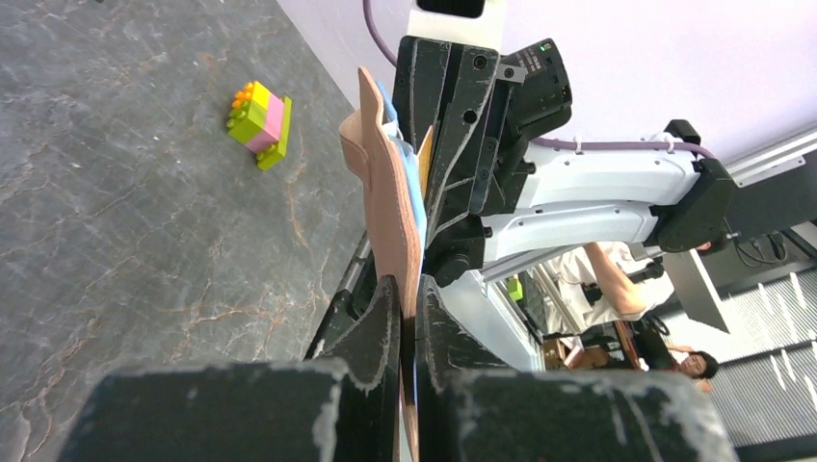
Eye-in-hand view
Forward distance along the approach axis, fingertips to the small coloured brick @ (258, 123) (metres)?

~0.264 m.

The gripper needs to line up with the small coloured brick @ (258, 123); what side-to-side move does that take (metres)?

Left 0.151 m.

